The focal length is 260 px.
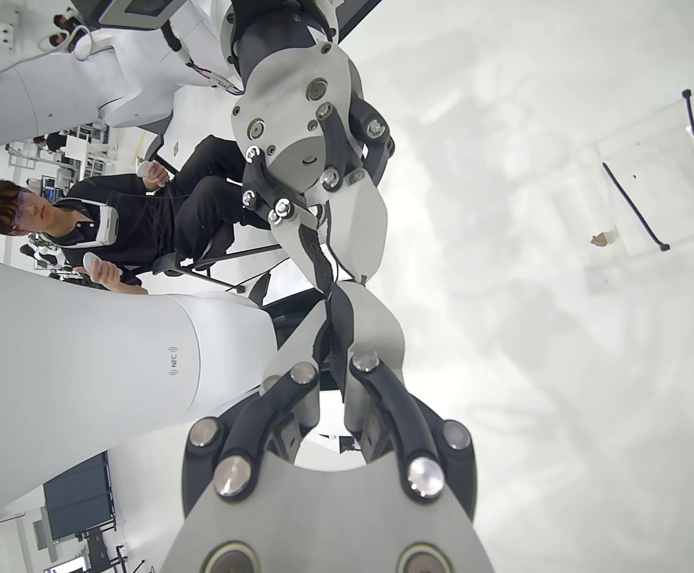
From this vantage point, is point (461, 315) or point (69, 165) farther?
point (69, 165)

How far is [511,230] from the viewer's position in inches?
9.92

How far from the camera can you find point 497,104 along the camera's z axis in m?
0.255

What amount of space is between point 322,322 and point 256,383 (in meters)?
0.423

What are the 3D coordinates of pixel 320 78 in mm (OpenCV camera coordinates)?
(-9, -100, 122)

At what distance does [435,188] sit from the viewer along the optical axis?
30.1 centimetres

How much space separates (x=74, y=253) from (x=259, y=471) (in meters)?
1.321

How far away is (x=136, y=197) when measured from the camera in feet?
3.393

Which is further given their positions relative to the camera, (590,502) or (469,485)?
(590,502)

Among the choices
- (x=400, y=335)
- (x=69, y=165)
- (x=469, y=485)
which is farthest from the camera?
(x=69, y=165)

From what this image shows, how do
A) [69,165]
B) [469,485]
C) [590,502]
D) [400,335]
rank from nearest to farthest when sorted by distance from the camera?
[469,485], [400,335], [590,502], [69,165]

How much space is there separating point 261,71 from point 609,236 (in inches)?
11.34

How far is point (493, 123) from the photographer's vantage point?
0.849 ft

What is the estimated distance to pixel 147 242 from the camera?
1.032 meters

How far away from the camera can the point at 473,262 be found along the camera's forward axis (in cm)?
27.6

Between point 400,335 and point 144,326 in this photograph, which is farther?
point 144,326

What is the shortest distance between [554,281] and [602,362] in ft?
0.255

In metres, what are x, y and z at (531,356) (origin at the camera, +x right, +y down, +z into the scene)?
(0.183, 0.069, 0.242)

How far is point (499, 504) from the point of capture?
0.254m

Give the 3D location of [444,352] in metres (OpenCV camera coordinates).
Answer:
(0.119, 0.078, 0.295)

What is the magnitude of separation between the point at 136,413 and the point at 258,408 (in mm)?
363

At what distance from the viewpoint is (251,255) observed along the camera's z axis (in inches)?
57.20

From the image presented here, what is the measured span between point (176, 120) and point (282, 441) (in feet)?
10.011
